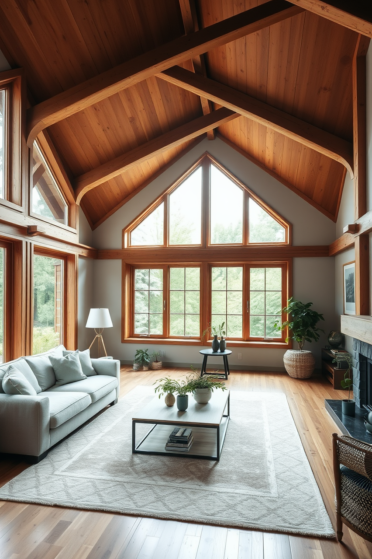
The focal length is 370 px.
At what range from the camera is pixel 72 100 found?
16.4ft

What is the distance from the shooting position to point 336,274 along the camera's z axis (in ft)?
23.1

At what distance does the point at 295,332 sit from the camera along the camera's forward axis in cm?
668

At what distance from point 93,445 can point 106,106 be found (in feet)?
16.1

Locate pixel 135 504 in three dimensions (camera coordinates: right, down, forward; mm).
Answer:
(-355, 1582, 2598)

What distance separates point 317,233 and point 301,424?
4025 millimetres

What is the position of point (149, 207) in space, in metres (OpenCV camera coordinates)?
(-0.75, -1.48, 7.80)

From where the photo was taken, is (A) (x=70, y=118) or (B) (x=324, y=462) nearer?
(B) (x=324, y=462)

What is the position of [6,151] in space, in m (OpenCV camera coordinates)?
(-2.39, -1.69, 5.02)

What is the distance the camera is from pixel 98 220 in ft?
26.1

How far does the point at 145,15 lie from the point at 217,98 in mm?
1402

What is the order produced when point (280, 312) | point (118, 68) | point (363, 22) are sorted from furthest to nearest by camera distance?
point (280, 312), point (118, 68), point (363, 22)

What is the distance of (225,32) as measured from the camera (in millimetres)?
4321

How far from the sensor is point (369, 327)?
3624 mm

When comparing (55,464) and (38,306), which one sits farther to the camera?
(38,306)

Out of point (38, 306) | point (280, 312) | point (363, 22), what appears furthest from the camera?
point (280, 312)

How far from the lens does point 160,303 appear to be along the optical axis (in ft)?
25.9

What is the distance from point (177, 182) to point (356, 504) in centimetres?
661

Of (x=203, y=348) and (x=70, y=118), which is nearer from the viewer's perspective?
(x=70, y=118)

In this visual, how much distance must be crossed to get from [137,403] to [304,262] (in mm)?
4200

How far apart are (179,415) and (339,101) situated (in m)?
4.49

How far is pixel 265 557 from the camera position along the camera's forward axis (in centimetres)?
208

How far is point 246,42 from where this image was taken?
4.93m
